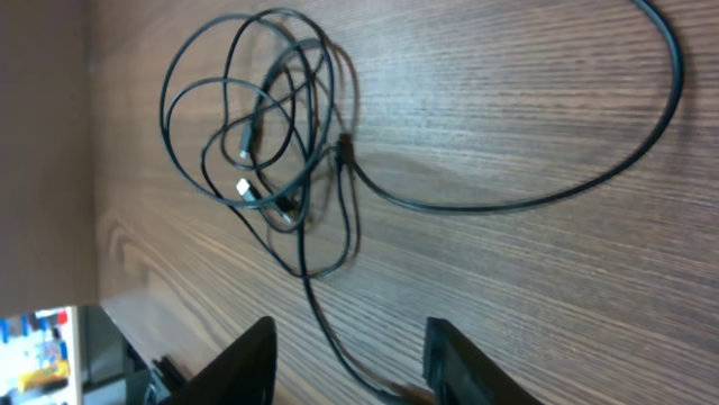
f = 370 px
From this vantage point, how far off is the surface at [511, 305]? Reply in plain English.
Estimated at 18.5 cm.

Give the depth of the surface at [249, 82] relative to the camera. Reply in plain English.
Its depth is about 33.7 cm.

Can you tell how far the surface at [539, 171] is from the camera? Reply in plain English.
About 17.3 cm from the camera.

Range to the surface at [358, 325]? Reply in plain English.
Roughly 26.0 cm from the viewpoint.

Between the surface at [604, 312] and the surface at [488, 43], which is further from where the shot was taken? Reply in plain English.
Probably the surface at [488, 43].

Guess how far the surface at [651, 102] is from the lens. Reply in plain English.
Around 14.3 cm.

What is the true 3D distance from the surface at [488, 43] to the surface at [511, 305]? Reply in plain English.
Looks like 13.4 cm.

